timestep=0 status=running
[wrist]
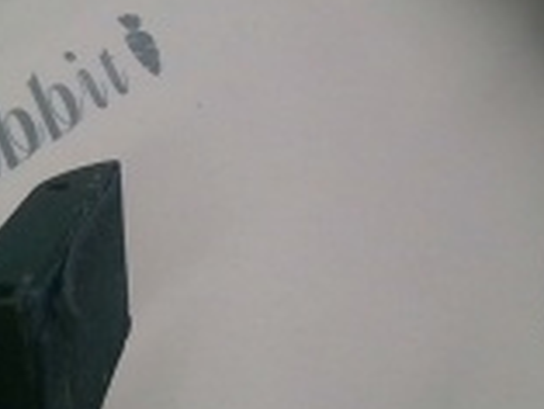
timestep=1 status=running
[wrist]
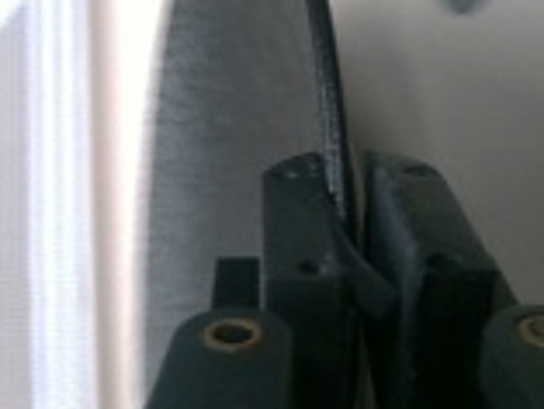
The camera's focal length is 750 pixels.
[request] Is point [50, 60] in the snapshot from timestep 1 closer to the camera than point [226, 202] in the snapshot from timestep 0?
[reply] Nope
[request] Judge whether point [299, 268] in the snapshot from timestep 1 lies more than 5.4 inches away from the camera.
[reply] Nope
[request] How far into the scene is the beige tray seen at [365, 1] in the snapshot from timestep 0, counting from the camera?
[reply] 10.2 inches
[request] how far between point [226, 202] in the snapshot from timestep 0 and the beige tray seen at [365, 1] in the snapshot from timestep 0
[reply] 4.2 inches
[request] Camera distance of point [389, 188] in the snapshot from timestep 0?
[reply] 8.7 inches
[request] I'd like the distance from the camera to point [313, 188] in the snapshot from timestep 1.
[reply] 4.4 inches
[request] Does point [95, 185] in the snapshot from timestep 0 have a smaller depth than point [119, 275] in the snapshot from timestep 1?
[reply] Yep
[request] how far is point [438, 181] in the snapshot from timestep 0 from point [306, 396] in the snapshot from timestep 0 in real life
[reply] 3.5 inches
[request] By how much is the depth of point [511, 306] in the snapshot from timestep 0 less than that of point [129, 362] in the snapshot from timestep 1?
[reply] 2.8 inches
